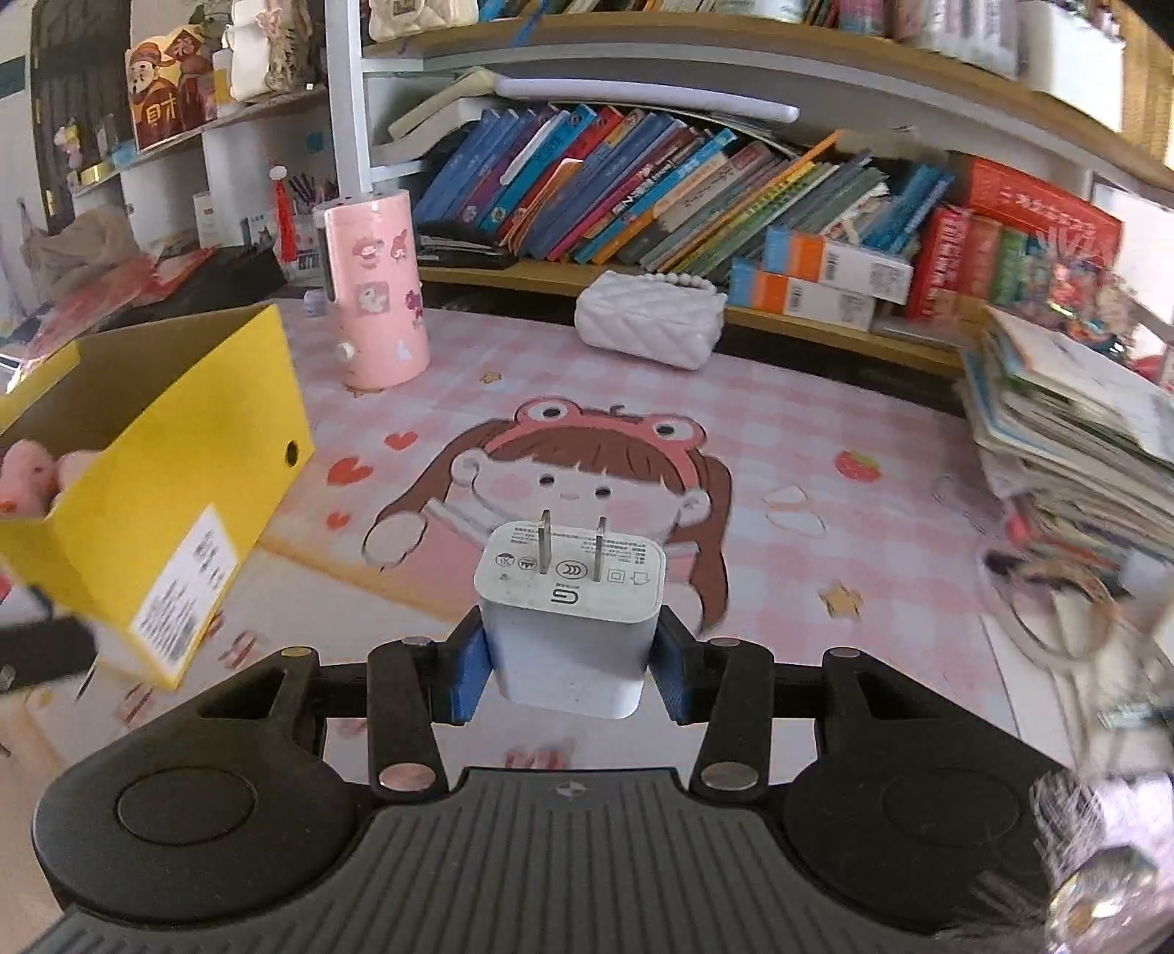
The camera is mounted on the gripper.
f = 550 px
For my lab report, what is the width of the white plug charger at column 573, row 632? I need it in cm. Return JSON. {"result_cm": 3.7}
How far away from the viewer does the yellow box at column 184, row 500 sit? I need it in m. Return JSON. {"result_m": 0.227}
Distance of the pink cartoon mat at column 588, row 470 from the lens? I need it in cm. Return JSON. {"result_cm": 35.1}
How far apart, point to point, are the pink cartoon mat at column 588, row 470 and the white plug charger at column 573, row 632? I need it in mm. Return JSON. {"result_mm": 244}
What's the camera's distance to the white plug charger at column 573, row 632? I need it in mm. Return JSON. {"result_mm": 110}
